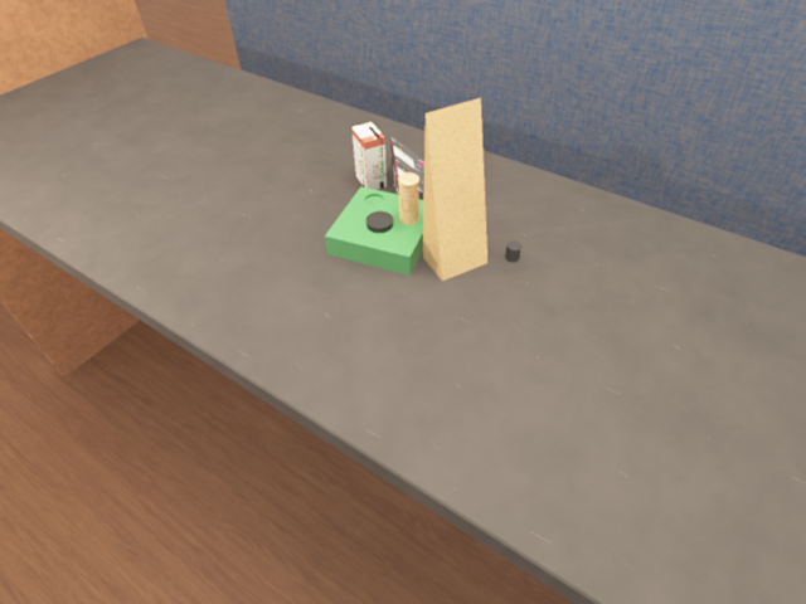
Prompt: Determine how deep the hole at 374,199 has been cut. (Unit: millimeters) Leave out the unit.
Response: 4

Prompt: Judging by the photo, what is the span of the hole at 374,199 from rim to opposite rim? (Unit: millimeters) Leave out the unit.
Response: 25

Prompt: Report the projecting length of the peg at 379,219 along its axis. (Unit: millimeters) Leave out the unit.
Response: 8

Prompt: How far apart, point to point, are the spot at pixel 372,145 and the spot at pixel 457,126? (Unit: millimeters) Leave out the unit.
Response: 190

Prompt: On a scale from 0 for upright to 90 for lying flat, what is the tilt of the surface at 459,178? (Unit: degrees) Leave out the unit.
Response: 14

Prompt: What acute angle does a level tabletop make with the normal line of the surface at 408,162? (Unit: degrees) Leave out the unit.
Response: 47

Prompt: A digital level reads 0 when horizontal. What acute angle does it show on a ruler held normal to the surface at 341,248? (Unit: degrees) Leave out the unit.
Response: 0

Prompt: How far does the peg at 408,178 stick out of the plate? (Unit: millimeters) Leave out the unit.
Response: 59

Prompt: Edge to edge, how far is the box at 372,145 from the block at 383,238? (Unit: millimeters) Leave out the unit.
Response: 29

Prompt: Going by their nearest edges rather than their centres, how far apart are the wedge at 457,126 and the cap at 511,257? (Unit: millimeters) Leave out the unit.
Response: 24

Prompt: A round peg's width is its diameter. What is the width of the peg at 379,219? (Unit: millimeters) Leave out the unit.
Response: 34

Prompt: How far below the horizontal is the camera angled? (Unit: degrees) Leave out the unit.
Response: 47

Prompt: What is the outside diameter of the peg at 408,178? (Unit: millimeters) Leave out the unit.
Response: 24

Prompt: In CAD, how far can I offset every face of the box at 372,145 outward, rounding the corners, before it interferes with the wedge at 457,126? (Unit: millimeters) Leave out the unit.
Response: 155

